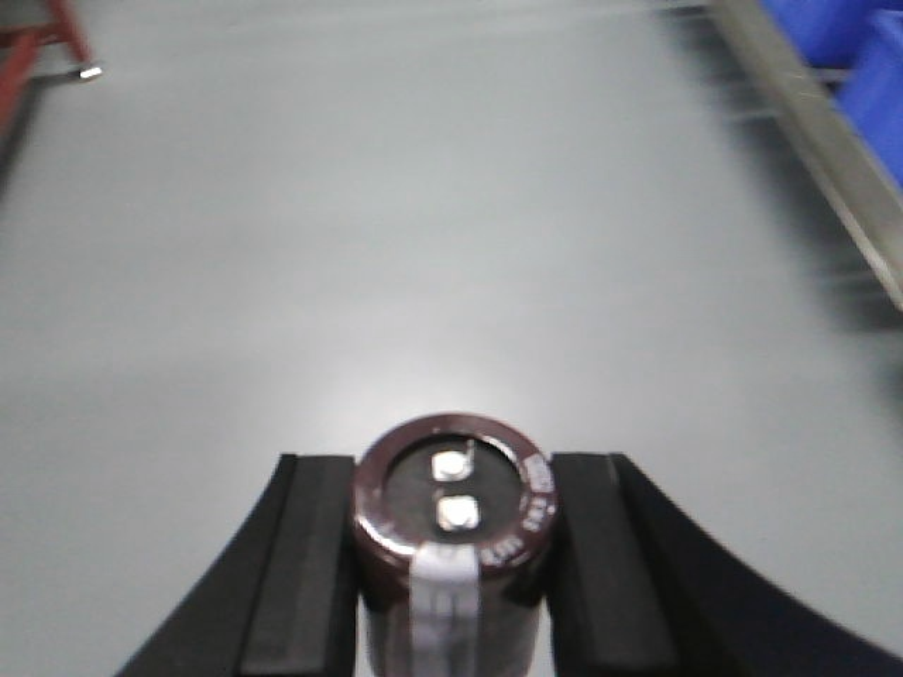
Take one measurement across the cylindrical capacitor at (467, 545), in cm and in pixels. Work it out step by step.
Actual size ≈ 2.9 cm
Edges: (359, 545), (548, 545)
Apparent size = 548 − 359 = 189 px
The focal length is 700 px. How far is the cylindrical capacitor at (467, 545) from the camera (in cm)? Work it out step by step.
Distance = focal length × actual size / apparent size = 700 × 2.9 / 189 = 10.7 cm
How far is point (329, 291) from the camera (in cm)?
147.1
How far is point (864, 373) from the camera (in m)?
1.30
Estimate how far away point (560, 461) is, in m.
0.12
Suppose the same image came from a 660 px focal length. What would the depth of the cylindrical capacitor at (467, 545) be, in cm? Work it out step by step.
Distance = focal length × actual size / apparent size = 660 × 2.9 / 189 = 10.1 cm
